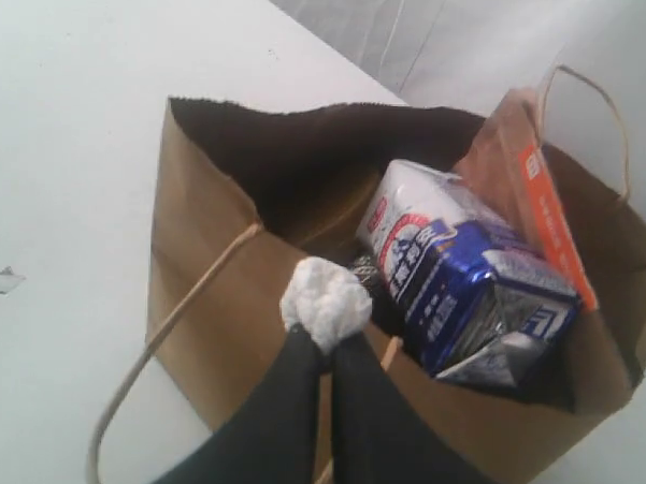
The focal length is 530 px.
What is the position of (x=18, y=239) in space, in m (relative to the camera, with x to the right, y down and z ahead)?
(-0.259, -0.002, 0.458)

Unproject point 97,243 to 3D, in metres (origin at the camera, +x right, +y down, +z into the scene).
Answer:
(-0.199, 0.001, 0.472)

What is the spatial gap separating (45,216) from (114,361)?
6.01 inches

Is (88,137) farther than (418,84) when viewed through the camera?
No

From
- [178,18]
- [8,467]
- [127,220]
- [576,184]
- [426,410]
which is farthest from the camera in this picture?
[178,18]

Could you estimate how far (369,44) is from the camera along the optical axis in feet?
2.471

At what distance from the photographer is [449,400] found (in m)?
0.191

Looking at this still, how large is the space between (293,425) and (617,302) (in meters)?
0.292

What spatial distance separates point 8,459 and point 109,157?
0.280 metres

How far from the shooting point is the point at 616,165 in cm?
61.6

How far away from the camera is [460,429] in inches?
7.83

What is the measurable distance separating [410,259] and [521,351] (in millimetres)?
50

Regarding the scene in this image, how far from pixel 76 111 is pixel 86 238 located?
158 millimetres

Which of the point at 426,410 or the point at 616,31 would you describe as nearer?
the point at 426,410

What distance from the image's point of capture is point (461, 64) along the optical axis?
67.6 cm

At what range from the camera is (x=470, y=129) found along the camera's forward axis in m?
0.275

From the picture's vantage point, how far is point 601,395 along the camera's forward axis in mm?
192

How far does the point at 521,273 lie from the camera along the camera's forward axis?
0.174 meters

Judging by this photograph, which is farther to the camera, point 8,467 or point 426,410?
point 8,467

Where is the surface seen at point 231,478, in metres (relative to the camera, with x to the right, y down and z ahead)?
(-0.011, 0.028, 0.064)

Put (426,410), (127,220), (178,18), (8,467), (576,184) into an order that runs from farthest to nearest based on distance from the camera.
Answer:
(178,18), (127,220), (8,467), (576,184), (426,410)

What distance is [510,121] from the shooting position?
214 mm

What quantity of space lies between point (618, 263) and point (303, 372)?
0.288 metres
